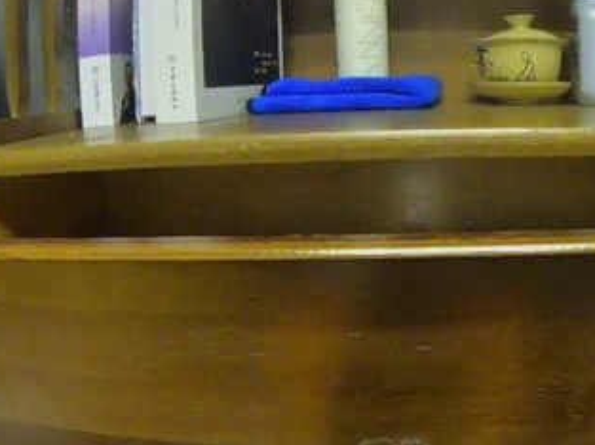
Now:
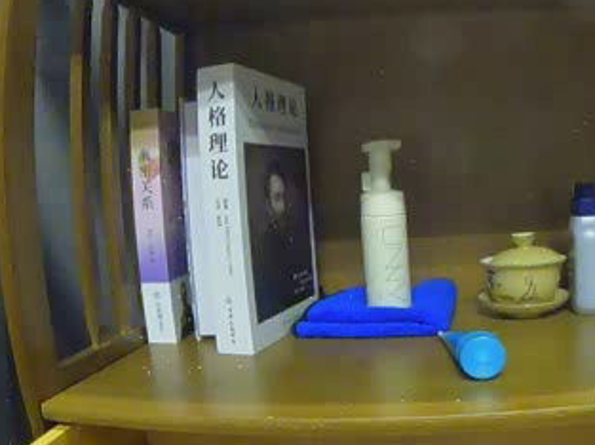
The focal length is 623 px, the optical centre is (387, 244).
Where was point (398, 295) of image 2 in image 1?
[373, 69]
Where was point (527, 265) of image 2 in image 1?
[523, 40]
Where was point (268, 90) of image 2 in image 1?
out of view
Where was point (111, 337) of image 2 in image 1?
[35, 113]
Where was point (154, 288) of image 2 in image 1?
[92, 62]
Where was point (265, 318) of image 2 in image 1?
[214, 85]
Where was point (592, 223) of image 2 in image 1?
out of view
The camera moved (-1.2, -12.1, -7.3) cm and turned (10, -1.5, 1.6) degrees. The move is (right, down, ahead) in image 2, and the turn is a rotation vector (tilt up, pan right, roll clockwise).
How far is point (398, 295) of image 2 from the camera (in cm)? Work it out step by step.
In image 1: (373, 69)
Lens distortion: too large to triangulate
Estimated depth ≈ 59.5 cm
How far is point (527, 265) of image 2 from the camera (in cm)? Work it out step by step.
In image 1: (523, 40)
Lens distortion: too large to triangulate
Estimated depth ≈ 55.6 cm
